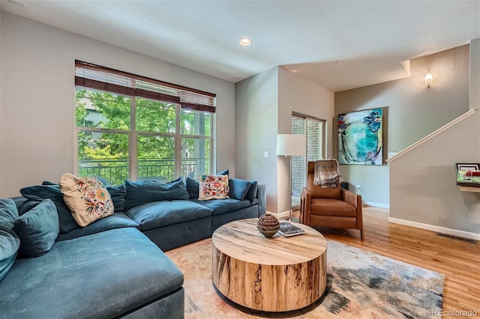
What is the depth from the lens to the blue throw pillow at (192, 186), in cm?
333.4
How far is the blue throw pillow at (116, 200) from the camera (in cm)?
260.9
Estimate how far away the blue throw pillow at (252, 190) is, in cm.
332.2
